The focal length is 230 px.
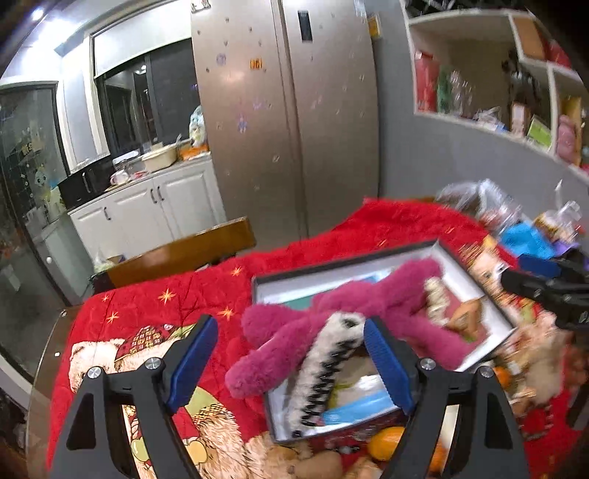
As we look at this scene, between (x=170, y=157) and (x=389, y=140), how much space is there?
1435 mm

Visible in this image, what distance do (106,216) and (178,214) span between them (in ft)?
2.007

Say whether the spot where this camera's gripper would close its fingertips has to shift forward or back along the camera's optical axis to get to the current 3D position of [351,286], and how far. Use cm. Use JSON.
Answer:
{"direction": "forward", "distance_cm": 7.1}

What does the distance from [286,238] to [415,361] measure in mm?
1249

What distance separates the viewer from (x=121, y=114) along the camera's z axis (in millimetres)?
1257

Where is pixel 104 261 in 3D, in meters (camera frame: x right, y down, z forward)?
(-1.533, 0.061, 1.403)

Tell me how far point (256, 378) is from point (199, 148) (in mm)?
1599

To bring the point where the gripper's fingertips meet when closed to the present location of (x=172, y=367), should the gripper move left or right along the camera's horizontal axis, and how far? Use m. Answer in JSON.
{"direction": "left", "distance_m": 0.044}

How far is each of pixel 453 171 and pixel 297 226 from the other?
0.874m

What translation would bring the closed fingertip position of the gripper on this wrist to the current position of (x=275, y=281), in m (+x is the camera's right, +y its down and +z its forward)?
(-0.019, 0.003, 0.182)

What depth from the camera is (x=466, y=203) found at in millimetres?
493

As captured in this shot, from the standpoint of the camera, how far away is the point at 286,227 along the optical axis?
1.271m

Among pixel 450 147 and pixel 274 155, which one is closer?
pixel 450 147

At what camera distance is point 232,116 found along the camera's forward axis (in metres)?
0.875

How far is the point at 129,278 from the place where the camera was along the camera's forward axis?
46.3 centimetres

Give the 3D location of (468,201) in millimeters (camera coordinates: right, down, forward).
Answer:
(513, -152, 488)

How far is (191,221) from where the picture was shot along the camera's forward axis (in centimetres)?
151.5

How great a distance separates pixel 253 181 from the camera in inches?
42.57

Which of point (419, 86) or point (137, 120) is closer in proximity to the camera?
point (419, 86)

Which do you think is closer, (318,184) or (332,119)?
(332,119)

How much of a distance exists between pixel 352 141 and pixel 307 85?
383 millimetres

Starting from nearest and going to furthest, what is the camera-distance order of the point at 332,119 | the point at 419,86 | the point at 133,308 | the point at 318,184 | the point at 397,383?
the point at 397,383, the point at 133,308, the point at 419,86, the point at 332,119, the point at 318,184

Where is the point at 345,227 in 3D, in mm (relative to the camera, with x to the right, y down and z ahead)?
(115, -55, 462)

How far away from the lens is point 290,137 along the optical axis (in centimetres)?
99.5

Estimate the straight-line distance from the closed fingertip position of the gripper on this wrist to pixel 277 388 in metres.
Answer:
0.116

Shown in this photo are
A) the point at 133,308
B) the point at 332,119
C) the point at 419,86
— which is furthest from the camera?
the point at 332,119

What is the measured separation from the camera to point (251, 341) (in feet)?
0.686
